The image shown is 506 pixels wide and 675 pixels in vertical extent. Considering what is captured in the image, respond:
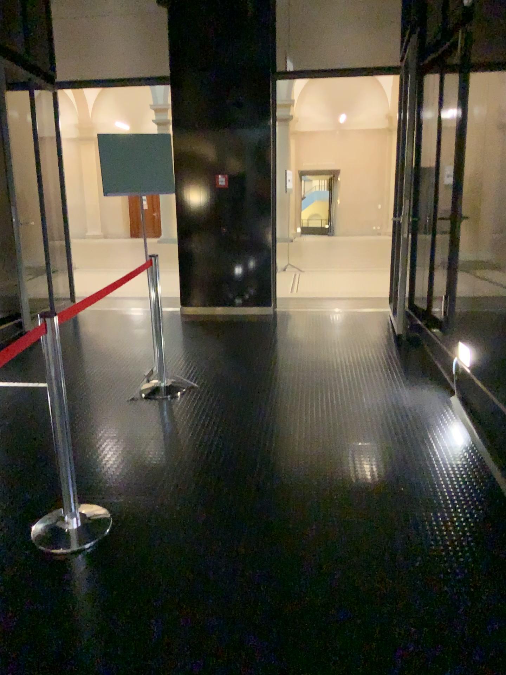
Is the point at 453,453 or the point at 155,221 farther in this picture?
the point at 155,221

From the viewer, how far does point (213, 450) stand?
3.19m

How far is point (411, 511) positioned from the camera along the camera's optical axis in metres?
2.59

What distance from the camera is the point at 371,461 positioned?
3.10 metres

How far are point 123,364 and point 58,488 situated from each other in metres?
1.63

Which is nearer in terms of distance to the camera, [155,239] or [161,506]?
[161,506]

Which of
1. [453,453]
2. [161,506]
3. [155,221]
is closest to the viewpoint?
[161,506]

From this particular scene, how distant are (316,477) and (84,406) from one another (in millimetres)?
1682

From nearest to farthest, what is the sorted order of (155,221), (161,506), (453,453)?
(161,506) → (453,453) → (155,221)

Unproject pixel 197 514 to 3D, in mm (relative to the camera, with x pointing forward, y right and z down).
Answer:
(2641, -256, 869)

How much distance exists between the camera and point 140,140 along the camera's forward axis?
3846mm

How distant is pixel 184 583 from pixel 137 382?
2.11 m

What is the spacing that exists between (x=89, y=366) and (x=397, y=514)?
8.17 feet

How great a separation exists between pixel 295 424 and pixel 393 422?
0.62 m

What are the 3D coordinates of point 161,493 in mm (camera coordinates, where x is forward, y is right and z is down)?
(2795, -456, 814)

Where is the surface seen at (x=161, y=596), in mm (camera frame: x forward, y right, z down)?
(2109, -344, 1002)

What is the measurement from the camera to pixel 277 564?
2.28 m

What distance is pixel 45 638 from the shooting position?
1.93 metres

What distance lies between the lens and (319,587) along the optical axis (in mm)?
2139

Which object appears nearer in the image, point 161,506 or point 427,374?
point 161,506

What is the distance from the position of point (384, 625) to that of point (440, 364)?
240 cm

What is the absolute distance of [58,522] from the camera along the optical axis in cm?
251

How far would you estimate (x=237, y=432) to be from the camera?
338 centimetres
